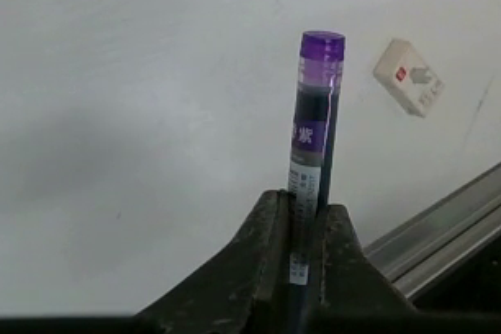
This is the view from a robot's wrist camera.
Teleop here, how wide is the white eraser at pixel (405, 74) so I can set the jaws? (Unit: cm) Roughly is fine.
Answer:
3 centimetres
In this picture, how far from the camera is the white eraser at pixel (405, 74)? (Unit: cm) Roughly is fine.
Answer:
44 centimetres
